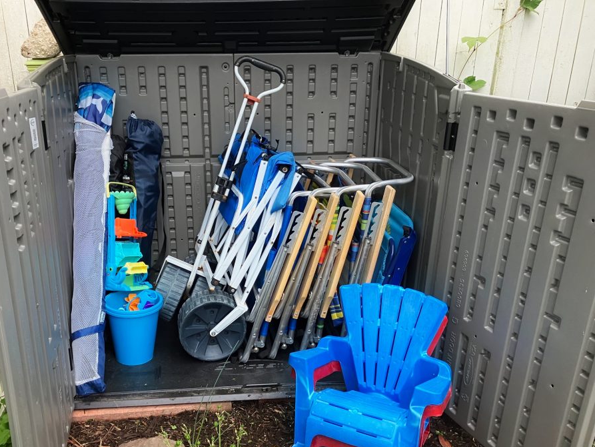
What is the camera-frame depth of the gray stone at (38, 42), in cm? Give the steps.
Edge pixels: (20, 50), (60, 50)
Actual size parallel to the image plane ≈ 25.5 cm
Size in pixels = 60 − 20 = 40 px
Focal length ≈ 530 px
Depth = focal length × actual size / size in pixels = 530 × 25.5 / 40 = 337.9 cm
